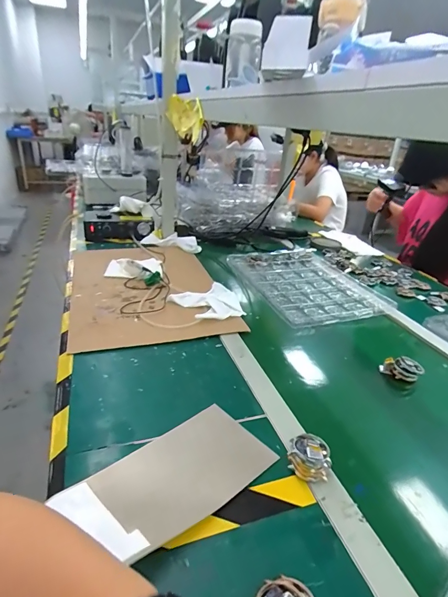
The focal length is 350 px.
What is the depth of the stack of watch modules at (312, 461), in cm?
44.8
